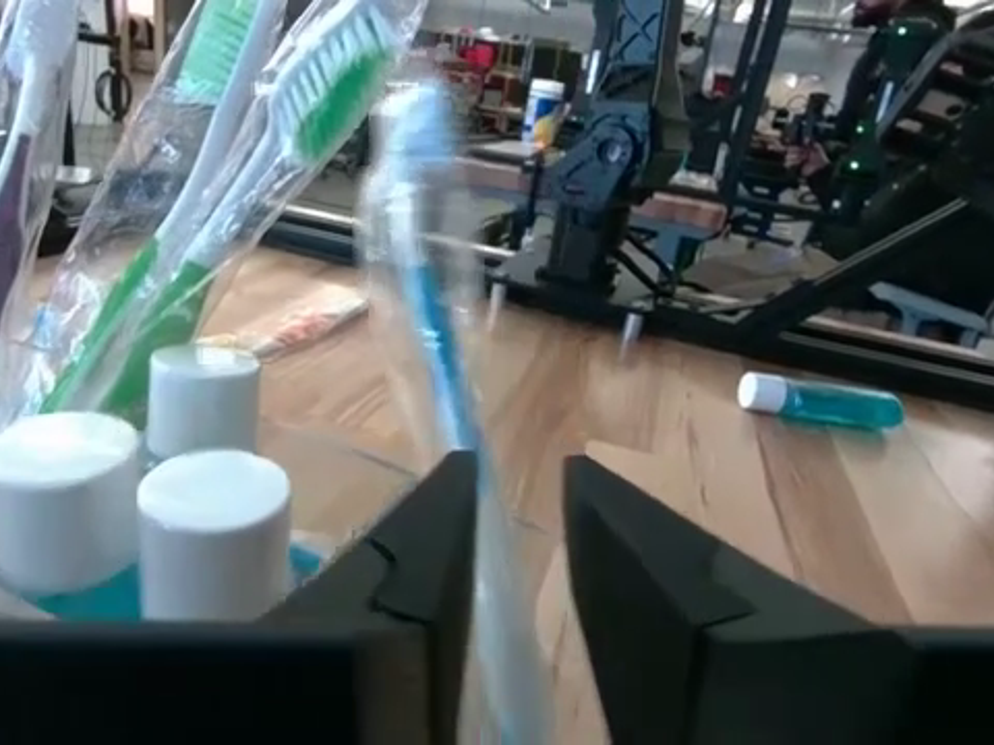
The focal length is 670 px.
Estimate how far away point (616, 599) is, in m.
0.08
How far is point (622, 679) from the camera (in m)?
0.08
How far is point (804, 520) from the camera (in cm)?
30.6
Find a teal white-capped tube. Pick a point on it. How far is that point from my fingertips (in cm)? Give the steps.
Where the fingertips would meet: at (517, 495), depth ≈ 11.0 cm
Teal white-capped tube: at (771, 394), depth ≈ 41.0 cm
Forward = object depth - fingertip depth = 41.0 - 11.0 = 30.0 cm
Right of the fingertips ≈ 18.4 cm
Down from the fingertips ≈ -0.9 cm
Total distance = √(forward² + right² + down²) = √(30.0² + 18.4² + (-0.9)²) = 35.2 cm
